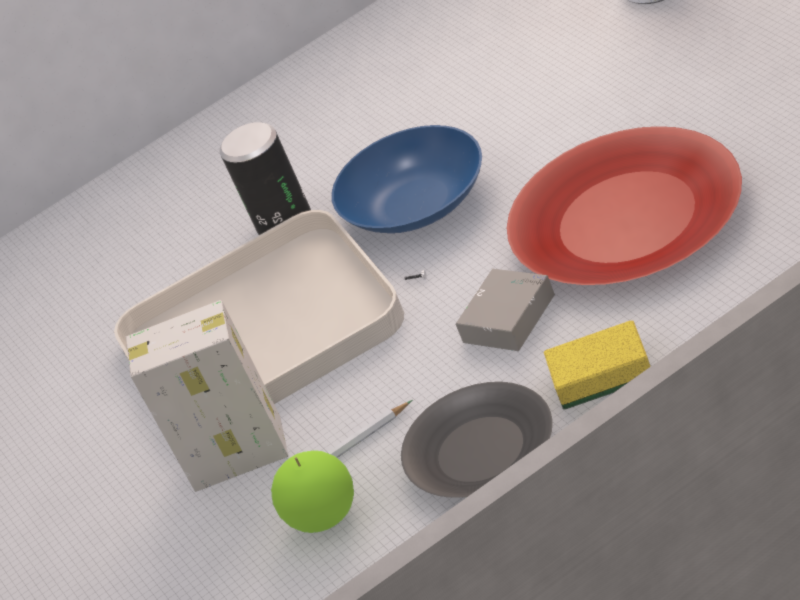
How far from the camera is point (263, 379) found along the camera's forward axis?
6.861ft

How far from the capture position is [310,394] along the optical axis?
2.055m

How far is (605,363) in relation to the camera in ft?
6.249

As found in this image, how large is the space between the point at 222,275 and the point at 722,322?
0.801 metres

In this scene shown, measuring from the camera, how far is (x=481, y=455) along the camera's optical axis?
1.904 m

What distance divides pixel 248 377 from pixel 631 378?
0.361m

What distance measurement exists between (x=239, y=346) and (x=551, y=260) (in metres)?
0.343

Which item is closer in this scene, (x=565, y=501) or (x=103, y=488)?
(x=565, y=501)

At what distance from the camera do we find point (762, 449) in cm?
164.5

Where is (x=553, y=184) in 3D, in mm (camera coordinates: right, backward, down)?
(163, -2161, -123)

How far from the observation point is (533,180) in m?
2.164

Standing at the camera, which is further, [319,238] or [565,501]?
[319,238]

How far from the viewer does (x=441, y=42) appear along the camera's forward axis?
2466 mm

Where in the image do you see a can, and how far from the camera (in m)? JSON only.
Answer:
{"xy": [263, 175], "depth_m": 2.207}

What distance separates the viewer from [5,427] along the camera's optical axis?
2.175 metres

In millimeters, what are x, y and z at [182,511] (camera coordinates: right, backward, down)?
(-212, -1985, 206)

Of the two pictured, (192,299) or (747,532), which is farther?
(192,299)

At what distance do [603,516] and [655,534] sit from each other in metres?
0.064

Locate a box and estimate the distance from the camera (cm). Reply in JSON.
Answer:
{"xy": [206, 396], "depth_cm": 193.1}
